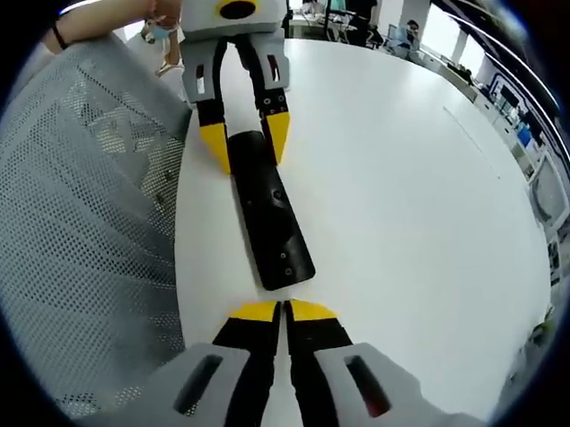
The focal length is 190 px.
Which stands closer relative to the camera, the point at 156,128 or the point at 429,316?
the point at 429,316

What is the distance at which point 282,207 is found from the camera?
0.456 feet

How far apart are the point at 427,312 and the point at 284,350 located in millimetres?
125

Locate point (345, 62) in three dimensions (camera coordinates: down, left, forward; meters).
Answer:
(-0.374, -0.150, 0.337)

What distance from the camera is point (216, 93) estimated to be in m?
0.126

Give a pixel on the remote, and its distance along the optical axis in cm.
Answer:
(268,214), 13.5 cm

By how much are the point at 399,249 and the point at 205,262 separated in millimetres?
159

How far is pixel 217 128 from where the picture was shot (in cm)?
13.6

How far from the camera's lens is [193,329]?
0.108m

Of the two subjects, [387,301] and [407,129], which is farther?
[407,129]

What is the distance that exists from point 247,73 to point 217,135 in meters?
0.236

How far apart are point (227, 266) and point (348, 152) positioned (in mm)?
159

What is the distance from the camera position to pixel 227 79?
0.260 meters

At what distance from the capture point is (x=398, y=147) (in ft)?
0.638

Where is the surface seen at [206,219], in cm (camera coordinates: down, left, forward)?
(0.5, 6.4, 14.6)

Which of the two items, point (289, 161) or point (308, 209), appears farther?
point (289, 161)

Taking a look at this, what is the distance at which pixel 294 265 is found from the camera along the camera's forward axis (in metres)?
0.123

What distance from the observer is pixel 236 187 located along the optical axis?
159 mm
